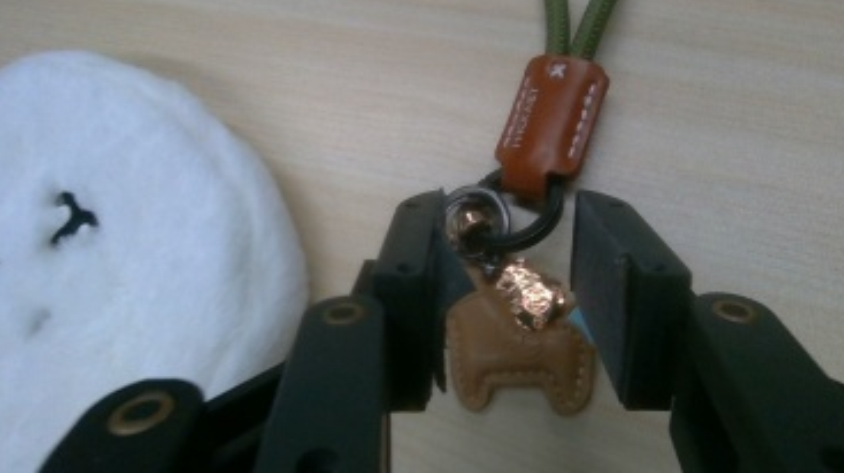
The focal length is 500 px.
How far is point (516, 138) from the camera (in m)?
0.14
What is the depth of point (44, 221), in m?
0.15
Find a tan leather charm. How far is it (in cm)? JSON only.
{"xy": [559, 95], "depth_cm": 13.8}
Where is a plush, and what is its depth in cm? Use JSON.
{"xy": [141, 260], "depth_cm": 14.5}
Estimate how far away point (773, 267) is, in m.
0.13
